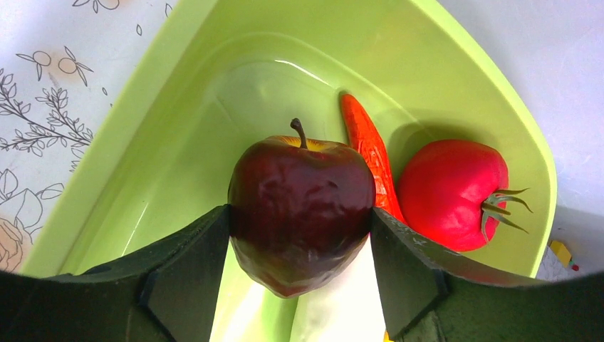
[INFO] greater camera distance (the orange-red carrot located at 365,140, the dark maroon apple): orange-red carrot
[INFO] viewer distance to the red tomato (inches): 7
